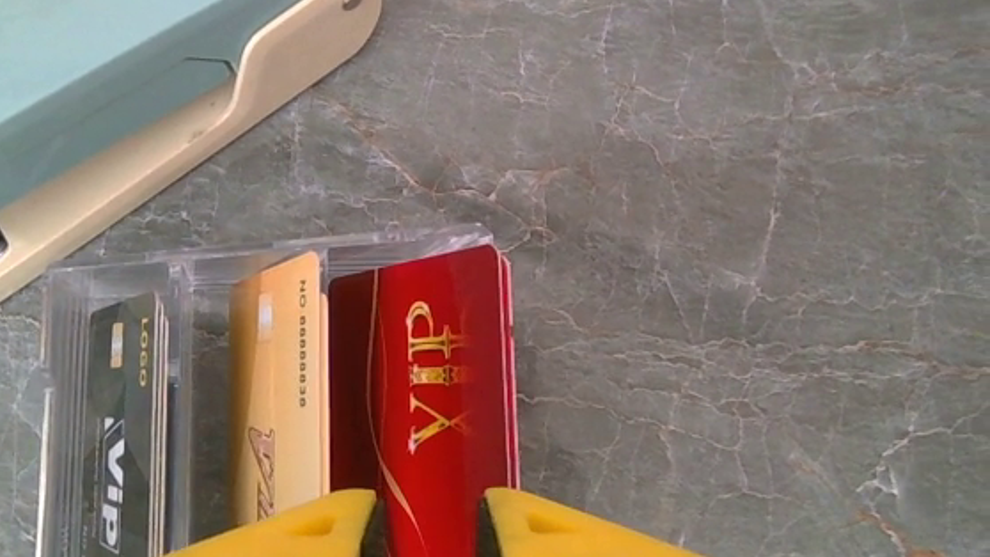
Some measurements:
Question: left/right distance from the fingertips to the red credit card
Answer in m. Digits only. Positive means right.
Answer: -0.002

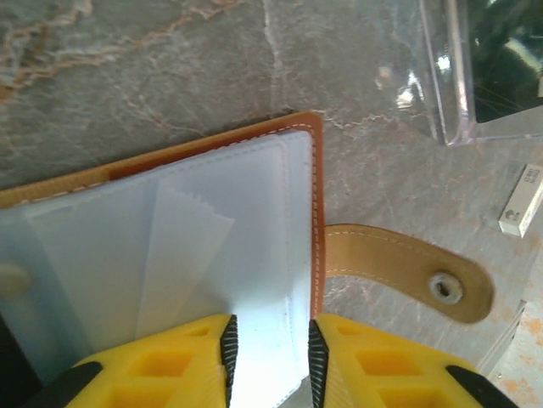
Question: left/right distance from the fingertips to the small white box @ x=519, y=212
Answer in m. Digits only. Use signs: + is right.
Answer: 0.199

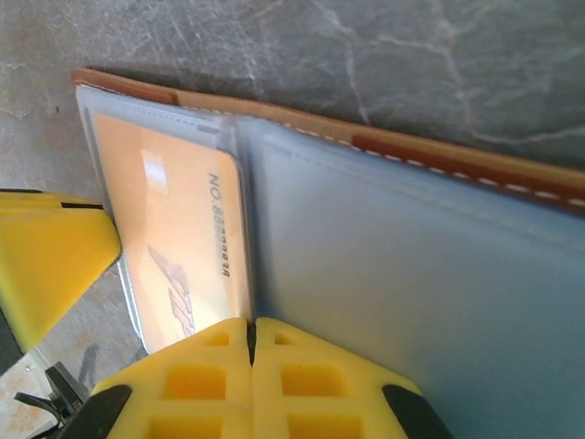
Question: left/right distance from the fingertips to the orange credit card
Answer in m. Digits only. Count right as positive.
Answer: -0.020

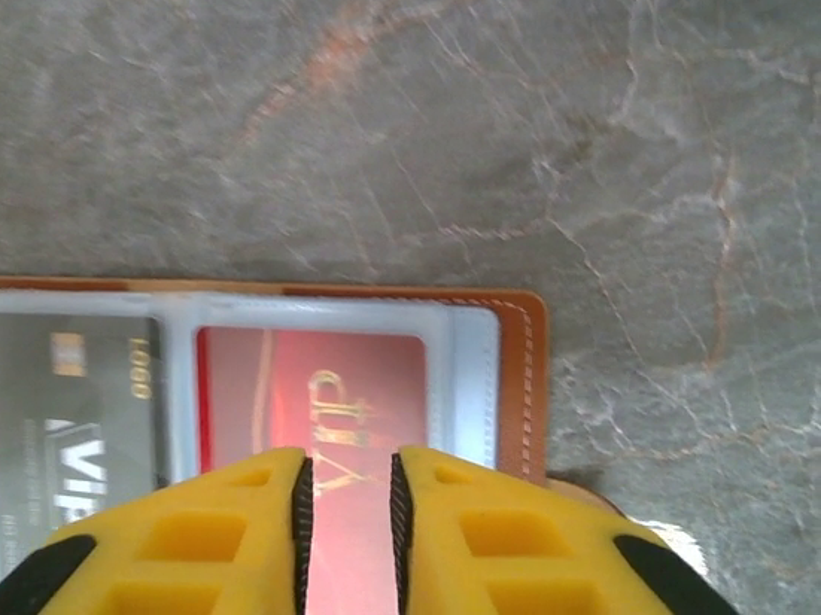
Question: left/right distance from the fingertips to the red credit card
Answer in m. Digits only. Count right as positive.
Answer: -0.002

